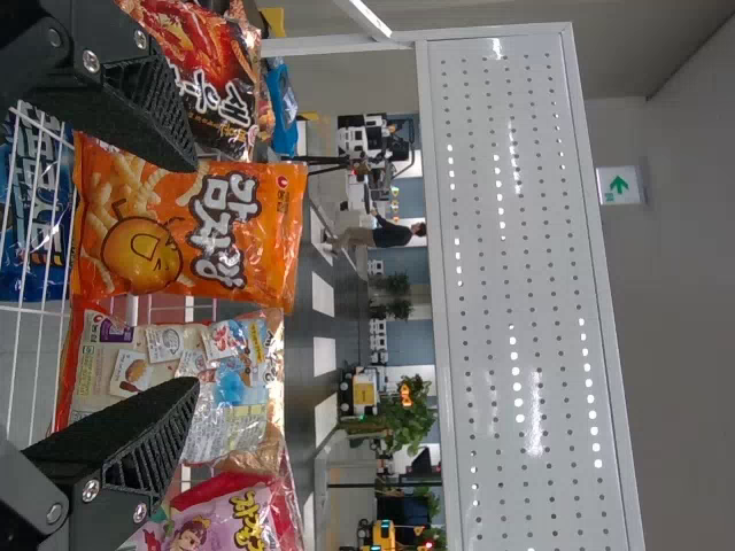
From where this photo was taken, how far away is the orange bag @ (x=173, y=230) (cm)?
about 43.8 centimeters

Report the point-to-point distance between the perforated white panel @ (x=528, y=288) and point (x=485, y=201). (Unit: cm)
about 10.8 centimeters

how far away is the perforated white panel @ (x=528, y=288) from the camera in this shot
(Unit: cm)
about 48.5 centimeters

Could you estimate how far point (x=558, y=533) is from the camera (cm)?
about 43.7 centimeters

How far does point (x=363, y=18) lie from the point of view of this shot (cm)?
about 51.2 centimeters

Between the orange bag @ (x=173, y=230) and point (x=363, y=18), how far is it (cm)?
about 31.7 centimeters

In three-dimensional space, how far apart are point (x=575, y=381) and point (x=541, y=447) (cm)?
about 7.5 centimeters

